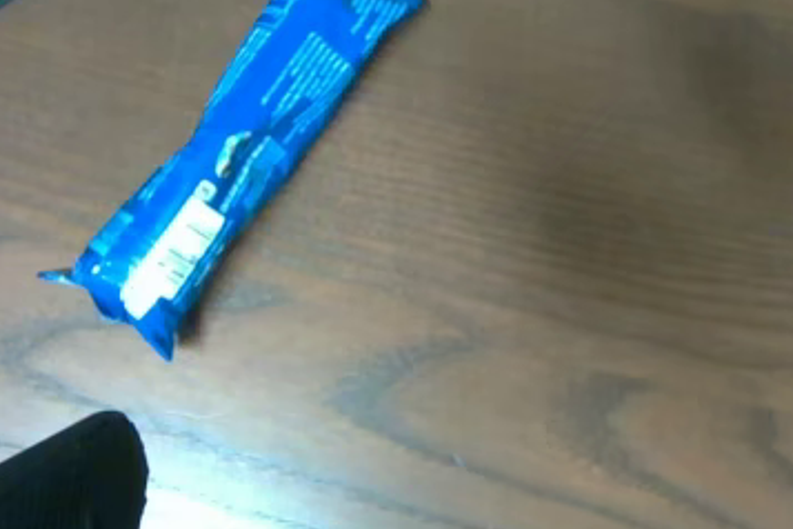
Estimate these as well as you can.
What's the fingertip-to-target distance if the target is the blue packet seen at [334, 10] in millimetres? Answer: 229 millimetres
